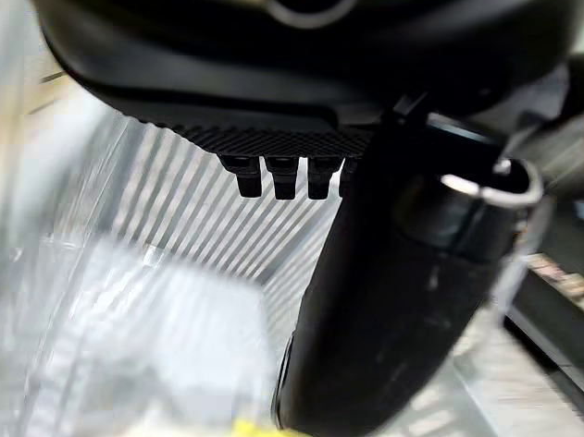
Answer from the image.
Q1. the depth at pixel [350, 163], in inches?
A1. Around 4.5 inches

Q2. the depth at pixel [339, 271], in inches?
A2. Around 2.4 inches

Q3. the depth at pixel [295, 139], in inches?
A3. Around 2.9 inches

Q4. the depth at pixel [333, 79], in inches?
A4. Around 1.9 inches

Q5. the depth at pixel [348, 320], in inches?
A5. Around 2.4 inches

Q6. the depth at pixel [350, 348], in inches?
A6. Around 2.5 inches

